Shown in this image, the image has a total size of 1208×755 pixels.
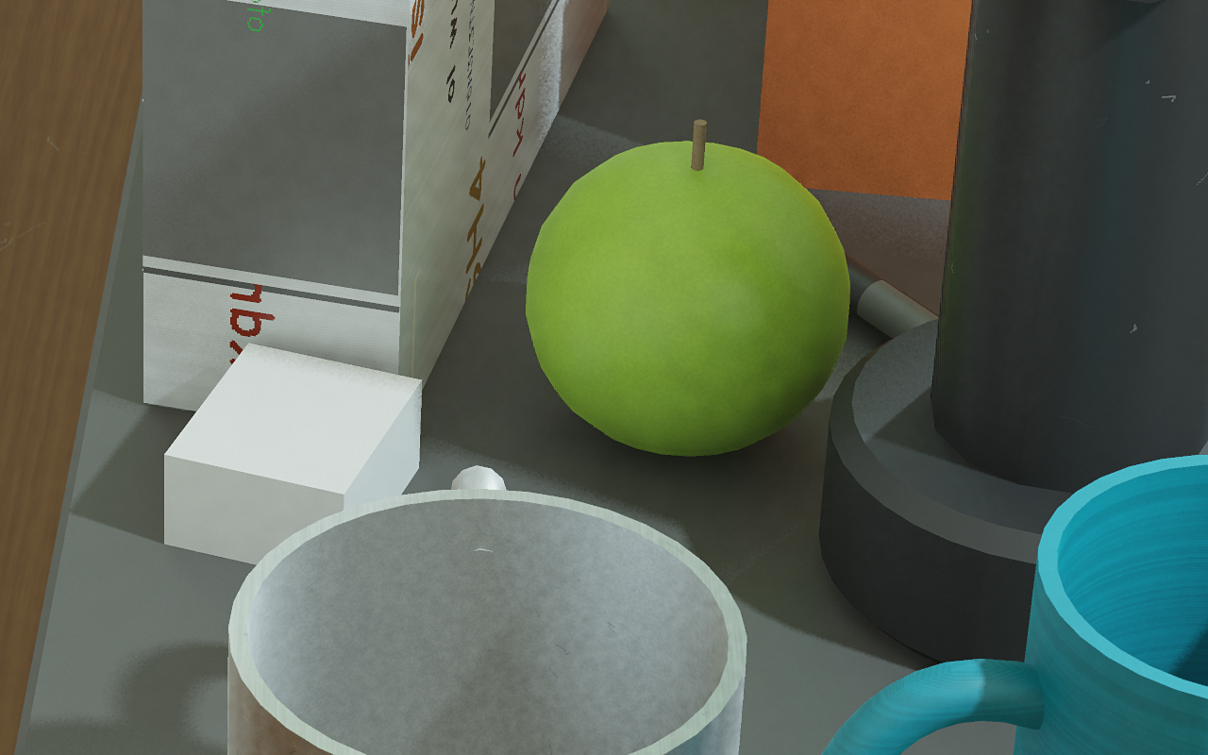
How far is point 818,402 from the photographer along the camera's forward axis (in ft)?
3.109

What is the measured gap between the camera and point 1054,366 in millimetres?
846

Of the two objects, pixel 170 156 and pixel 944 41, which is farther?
pixel 944 41

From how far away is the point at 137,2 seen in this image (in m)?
2.512

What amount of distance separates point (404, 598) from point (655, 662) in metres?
0.044

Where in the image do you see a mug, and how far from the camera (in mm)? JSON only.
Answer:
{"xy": [483, 634], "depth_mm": 789}

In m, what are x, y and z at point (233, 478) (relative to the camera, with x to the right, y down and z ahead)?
(-0.071, 0.019, 0.878)

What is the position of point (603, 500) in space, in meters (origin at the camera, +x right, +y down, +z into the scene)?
(0.000, 0.024, 0.912)

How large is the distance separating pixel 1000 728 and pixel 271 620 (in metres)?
0.162

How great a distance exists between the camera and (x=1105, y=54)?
81.1 centimetres

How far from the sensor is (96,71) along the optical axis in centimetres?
244.3

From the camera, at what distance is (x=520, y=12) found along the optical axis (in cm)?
98.3

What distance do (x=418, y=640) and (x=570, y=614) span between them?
0.088 ft

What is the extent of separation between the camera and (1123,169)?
82.2 centimetres

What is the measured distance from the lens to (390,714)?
79.4cm

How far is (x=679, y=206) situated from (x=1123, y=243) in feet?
0.339

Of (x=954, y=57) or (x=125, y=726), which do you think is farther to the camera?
(x=954, y=57)

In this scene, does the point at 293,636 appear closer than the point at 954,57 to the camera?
Yes
